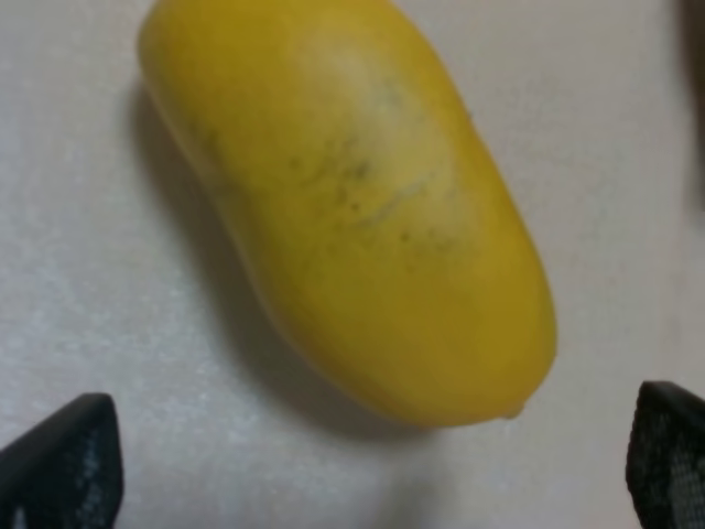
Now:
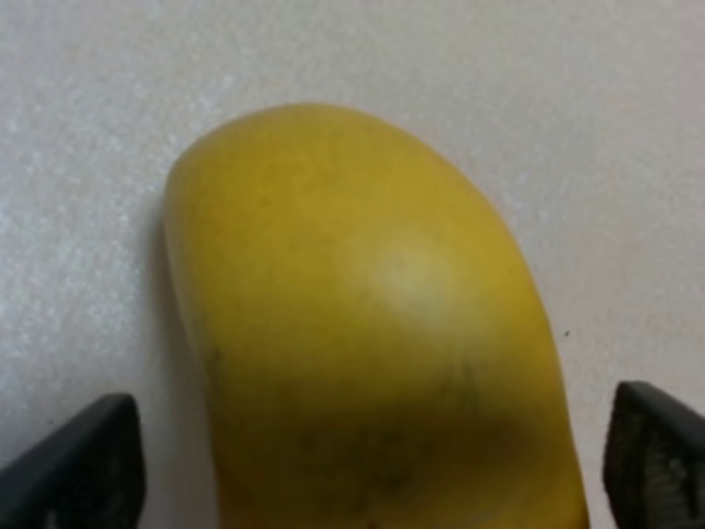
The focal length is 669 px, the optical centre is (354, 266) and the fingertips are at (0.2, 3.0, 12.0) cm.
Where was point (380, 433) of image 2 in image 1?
[341, 140]
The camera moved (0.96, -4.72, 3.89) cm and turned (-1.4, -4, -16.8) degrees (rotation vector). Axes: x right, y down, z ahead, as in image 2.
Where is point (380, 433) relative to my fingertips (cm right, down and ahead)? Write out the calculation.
In image 1: (341, 140)
Lens distortion: small
With the camera's turn undone = (341, 140) rotated by (1.4, 4, 16.8) degrees = (427, 131)
Parallax in y = 131 - 433 = -302 px
Pixels from centre = 131 - 266 = -135 px
Depth = (focal length * move down - pixels from centre * move ahead) / parallax = (669 * (-4.72) - (-135) * 3.89) / (-302) = (-3157.68 - (-525.15)) / (-302) = -2632.53 / (-302) = 8.7 cm
Right of the camera = (x - centre x) * depth / focal length = (380 - 354) * 8.7 / 669 = 0.3 cm
Down from the camera = (y - centre y) * depth / focal length = (433 - 266) * 8.7 / 669 = 2.2 cm
Offset = (right, down, depth) - fingertips = (0.3, 2.2, 8.7) - (0.2, 3.0, 12.0) = (0.1, -0.8, -3.3) cm
Would closing now pinch that exact spot? no
